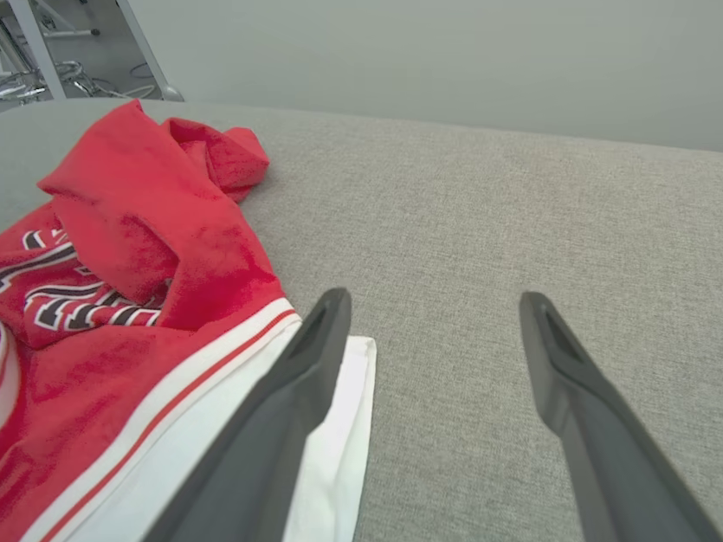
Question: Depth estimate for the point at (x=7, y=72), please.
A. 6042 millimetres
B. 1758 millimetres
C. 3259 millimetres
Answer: B

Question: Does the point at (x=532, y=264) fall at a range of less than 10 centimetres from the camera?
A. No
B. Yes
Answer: A

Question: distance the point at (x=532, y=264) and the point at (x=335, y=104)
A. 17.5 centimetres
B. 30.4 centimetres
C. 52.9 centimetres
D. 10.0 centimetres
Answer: C

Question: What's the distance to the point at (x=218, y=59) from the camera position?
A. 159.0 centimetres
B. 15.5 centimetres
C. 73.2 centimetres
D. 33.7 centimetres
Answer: C

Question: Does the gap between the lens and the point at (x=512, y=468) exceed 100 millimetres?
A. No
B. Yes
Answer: B

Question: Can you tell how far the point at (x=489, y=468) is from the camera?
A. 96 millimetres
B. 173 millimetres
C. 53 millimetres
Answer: B

